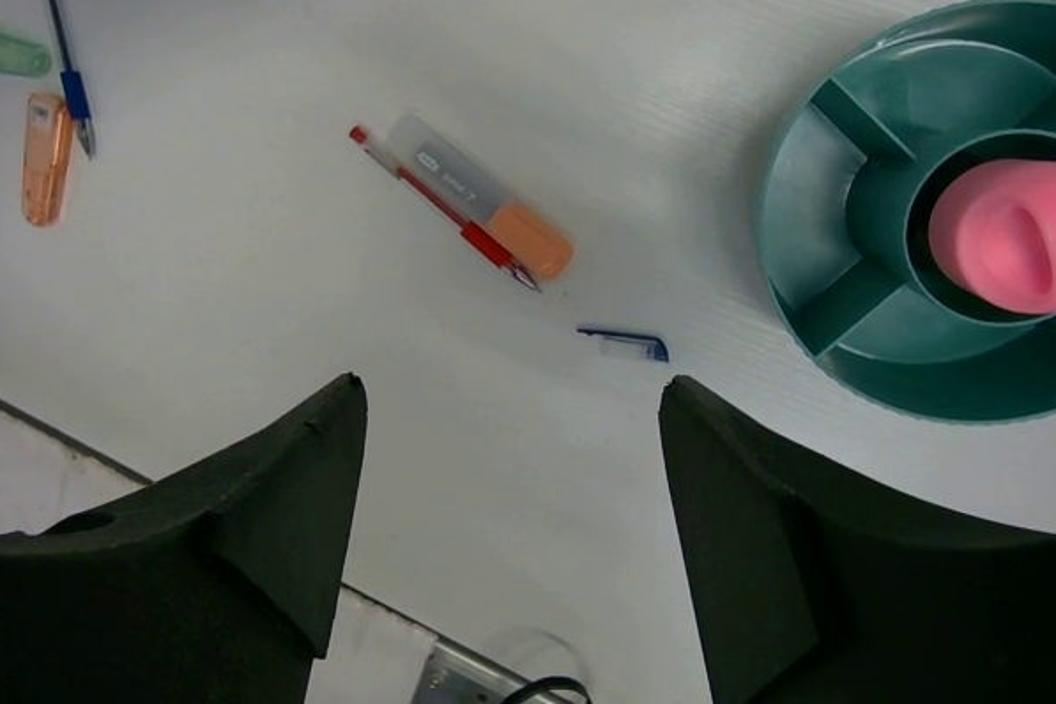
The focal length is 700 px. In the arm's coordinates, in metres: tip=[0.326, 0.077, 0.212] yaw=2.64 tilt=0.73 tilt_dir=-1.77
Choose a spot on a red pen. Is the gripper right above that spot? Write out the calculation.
Red pen: pixel (480, 239)
Spot straight below the gripper: (630, 258)
Offset right in the image ≈ -0.081 m
Offset up in the image ≈ 0.008 m
Image right, in the arm's axes = (cos(yaw), sin(yaw)) = (cos(2.64), sin(2.64)) = (-0.877, 0.481)
Image up, in the arm's axes = (-sin(yaw), cos(yaw)) = (-0.481, -0.877)
Move = offset right * image right + offset up * image up = -0.081 * (-0.877, 0.481) + 0.008 * (-0.481, -0.877) = (0.067, -0.046) m
Goal = tip + move = (0.326, 0.077) + (0.067, -0.046) = (0.393, 0.031) m
Distance to move = sqrt(0.067^2 + (-0.046)^2) = 0.081 m
Lined up (within 0.02 m)? 0.081 >= 0.02, so no
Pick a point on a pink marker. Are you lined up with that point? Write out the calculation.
Pink marker: pixel (1005, 218)
Spot straight below the gripper: (630, 258)
Offset right in the image ≈ 0.116 m
Offset up in the image ≈ 0.033 m
Image right, in the arm's axes = (cos(yaw), sin(yaw)) = (cos(2.64), sin(2.64)) = (-0.877, 0.481)
Image up, in the arm's axes = (-sin(yaw), cos(yaw)) = (-0.481, -0.877)
Move = offset right * image right + offset up * image up = 0.116 * (-0.877, 0.481) + 0.033 * (-0.481, -0.877) = (-0.118, 0.027) m
Goal = tip + move = (0.326, 0.077) + (-0.118, 0.027) = (0.208, 0.104) m
Distance to move = sqrt((-0.118)^2 + 0.027^2) = 0.121 m
Lined up (within 0.02 m)? 0.121 >= 0.02, so no
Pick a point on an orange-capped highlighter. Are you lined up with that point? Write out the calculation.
Orange-capped highlighter: pixel (46, 115)
Spot straight below the gripper: (630, 258)
Offset right in the image ≈ -0.359 m
Offset up in the image ≈ 0.081 m
Image right, in the arm's axes = (cos(yaw), sin(yaw)) = (cos(2.64), sin(2.64)) = (-0.877, 0.481)
Image up, in the arm's axes = (-sin(yaw), cos(yaw)) = (-0.481, -0.877)
Move = offset right * image right + offset up * image up = -0.359 * (-0.877, 0.481) + 0.081 * (-0.481, -0.877) = (0.276, -0.244) m
Goal = tip + move = (0.326, 0.077) + (0.276, -0.244) = (0.602, -0.167) m
Distance to move = sqrt(0.276^2 + (-0.244)^2) = 0.368 m
Lined up (within 0.02 m)? 0.368 >= 0.02, so no
